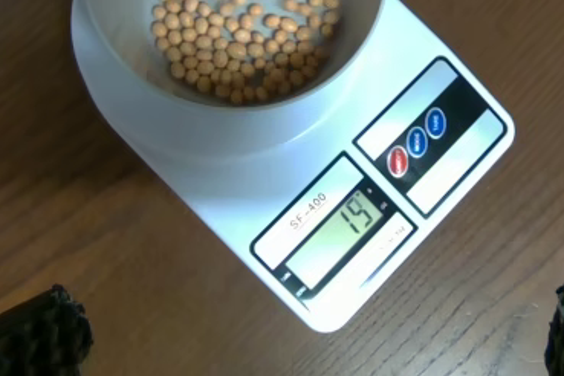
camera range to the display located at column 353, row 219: 24.9 cm
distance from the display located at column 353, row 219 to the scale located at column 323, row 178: 2.6 cm
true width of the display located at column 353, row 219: 1.9 cm
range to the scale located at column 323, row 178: 24.8 cm
